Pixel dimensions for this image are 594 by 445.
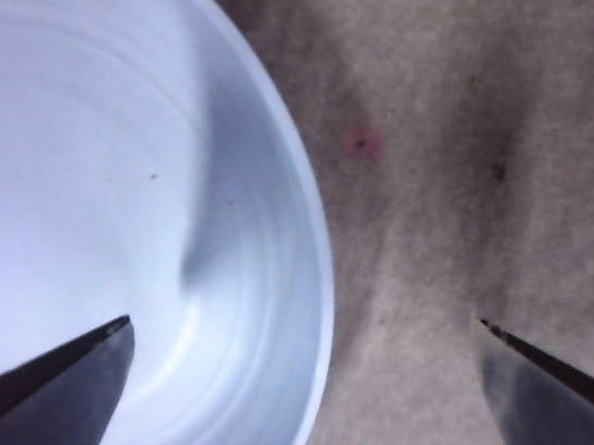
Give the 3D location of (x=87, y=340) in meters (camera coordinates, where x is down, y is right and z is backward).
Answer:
(0.026, -0.047, -0.111)

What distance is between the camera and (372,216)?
14.2cm

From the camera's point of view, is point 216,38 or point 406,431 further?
point 406,431

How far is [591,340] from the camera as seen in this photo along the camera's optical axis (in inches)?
5.39

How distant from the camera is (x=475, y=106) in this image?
13.0 cm

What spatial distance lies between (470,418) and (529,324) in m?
0.035

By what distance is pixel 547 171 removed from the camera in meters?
0.130

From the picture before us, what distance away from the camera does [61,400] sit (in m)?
0.096

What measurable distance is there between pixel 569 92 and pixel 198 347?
0.416 feet

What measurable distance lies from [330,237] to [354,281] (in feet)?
0.050

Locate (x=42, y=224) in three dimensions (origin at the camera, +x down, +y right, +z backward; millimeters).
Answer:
(1, -79, -156)

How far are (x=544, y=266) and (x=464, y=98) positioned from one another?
0.052 m

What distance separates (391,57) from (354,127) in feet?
0.067

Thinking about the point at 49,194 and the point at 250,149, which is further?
the point at 49,194

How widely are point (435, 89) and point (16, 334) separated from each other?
0.153 meters

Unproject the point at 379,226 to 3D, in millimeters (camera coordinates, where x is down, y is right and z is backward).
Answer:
(1, 24, -142)

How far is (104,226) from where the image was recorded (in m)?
0.154

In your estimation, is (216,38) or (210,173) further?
(210,173)

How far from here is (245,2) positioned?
13.6cm

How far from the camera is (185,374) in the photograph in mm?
155

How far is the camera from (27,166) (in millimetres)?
153
